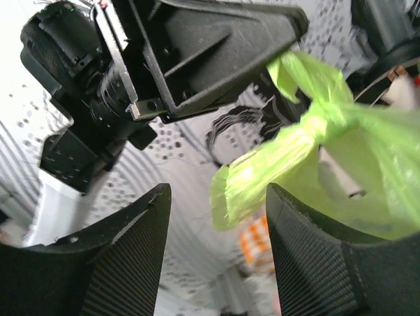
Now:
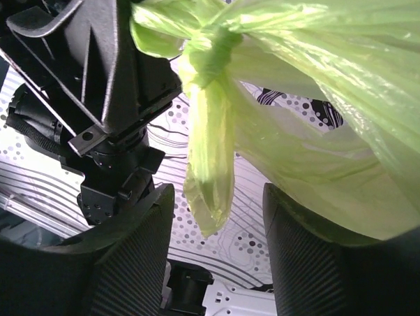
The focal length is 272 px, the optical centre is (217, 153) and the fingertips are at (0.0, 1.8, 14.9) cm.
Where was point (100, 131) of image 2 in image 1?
[165, 107]
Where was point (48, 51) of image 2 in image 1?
[151, 12]
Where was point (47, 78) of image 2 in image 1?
[136, 34]
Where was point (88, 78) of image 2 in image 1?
[187, 63]
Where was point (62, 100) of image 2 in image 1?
[133, 57]
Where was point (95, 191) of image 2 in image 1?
[80, 142]
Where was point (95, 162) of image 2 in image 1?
[92, 113]
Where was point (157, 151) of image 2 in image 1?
[152, 131]
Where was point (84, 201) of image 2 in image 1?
[58, 145]
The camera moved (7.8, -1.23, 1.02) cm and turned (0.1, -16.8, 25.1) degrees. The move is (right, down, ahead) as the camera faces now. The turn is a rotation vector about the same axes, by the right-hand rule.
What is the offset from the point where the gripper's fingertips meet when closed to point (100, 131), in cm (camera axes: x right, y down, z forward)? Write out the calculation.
In image 1: (165, 107)
Lens distortion: small
Without the rotation = (165, 107) rotated by (-0.1, 16.8, -25.1) degrees = (229, 117)
Parallax in x = 229 − 100 = 129 px
Pixels from centre = 229 − 217 = 12 px
Depth = (focal length × move right − pixels from centre × move ahead) ÷ parallax = (272 × 7.8 − 12 × 1.02) ÷ 129 = (2121.6 − 12.24) ÷ 129 = 2109.36 ÷ 129 = 16.4 cm
Right of the camera = (x − centre x) × depth ÷ focal length = (100 − 217) × 16.4 ÷ 272 = -7.1 cm
Down from the camera = (y − centre y) × depth ÷ focal length = (131 − 153) × 16.4 ÷ 272 = -1.3 cm
Offset = (right, down, depth) − fingertips = (-7.1, -1.3, 16.4) − (0.0, 1.8, 14.9) = (-7.1, -3.1, 1.5) cm
Would closing now pinch that exact spot? no
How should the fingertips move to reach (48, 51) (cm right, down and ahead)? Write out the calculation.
In image 1: (151, 12)
Lens distortion: small
Without the rotation = (151, 12) rotated by (-0.1, 16.8, -25.1) degrees = (179, 43)
Parallax in x = 179 − 48 = 131 px
Pixels from centre = 179 − 217 = -38 px
Depth = (focal length × move right − pixels from centre × move ahead) ÷ parallax = (272 × 7.8 − (-38) × 1.02) ÷ 131 = (2121.6 − (-38.76)) ÷ 131 = 2160.36 ÷ 131 = 16.5 cm
Right of the camera ≈ -10.4 cm
Down from the camera ≈ -6.3 cm
Offset = (right, down, depth) − fingertips = (-10.4, -6.3, 16.5) − (0.0, 1.8, 14.9) = (-10.4, -8.1, 1.6) cm
Would closing now pinch that exact spot? no
